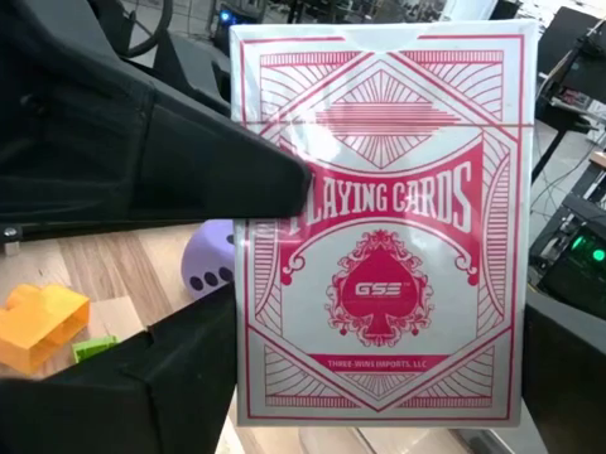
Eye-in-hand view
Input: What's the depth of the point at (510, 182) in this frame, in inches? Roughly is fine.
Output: 3 inches
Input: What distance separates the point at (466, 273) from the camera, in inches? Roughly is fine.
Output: 3 inches
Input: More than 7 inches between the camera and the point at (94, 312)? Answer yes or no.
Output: yes
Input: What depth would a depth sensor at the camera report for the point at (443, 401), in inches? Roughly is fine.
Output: 3 inches
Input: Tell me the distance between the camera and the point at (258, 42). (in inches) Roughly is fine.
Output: 3 inches
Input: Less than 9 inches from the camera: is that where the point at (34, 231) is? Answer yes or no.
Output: no
